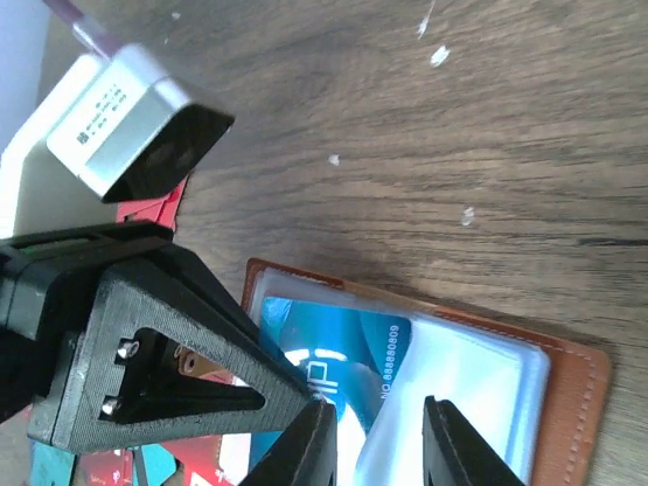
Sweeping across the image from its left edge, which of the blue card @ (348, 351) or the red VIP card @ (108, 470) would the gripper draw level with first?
the red VIP card

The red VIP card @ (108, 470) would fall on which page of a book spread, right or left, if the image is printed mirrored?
right

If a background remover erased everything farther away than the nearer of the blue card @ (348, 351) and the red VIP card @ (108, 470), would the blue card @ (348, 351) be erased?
no

